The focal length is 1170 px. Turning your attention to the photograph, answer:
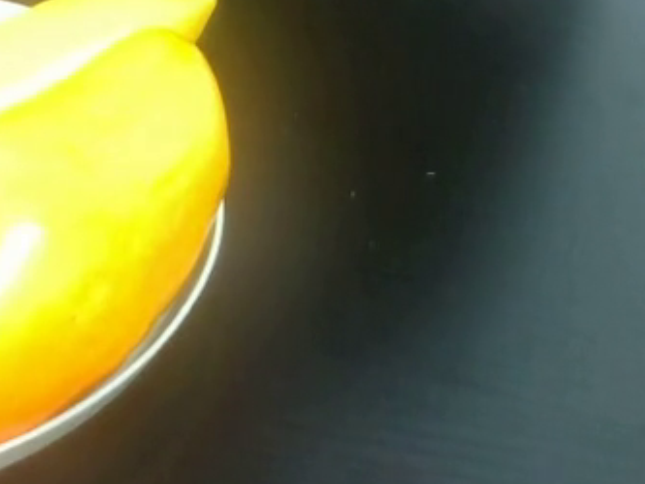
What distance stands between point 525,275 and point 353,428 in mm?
82

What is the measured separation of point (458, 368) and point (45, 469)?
11.2 cm

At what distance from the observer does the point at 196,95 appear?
31.0 cm

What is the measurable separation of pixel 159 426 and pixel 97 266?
54 millimetres

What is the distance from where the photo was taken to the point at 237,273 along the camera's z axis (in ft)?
1.134

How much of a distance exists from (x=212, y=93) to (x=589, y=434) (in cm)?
13.8

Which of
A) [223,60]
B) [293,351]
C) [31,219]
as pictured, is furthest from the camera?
[223,60]

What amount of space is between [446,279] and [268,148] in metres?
0.077

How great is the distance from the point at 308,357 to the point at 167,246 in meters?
0.060

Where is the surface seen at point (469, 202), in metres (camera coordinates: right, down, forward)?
(0.048, -0.013, 0.380)

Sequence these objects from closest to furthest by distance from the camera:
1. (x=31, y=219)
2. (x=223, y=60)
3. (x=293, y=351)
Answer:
(x=31, y=219) → (x=293, y=351) → (x=223, y=60)

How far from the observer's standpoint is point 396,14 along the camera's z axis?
1.490 feet

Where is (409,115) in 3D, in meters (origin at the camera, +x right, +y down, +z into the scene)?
(0.030, -0.045, 0.410)

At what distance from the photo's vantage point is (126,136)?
0.949 ft

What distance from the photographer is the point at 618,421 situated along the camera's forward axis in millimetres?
322

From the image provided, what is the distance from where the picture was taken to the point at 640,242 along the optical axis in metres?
0.376

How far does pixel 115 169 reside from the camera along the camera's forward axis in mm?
282

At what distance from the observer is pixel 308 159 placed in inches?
15.21

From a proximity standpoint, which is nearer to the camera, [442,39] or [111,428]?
[111,428]

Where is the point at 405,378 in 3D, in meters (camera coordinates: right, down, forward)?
(0.023, 0.038, 0.324)

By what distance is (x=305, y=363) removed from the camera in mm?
324

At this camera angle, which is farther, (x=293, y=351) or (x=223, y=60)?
(x=223, y=60)

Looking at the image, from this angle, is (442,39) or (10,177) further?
(442,39)
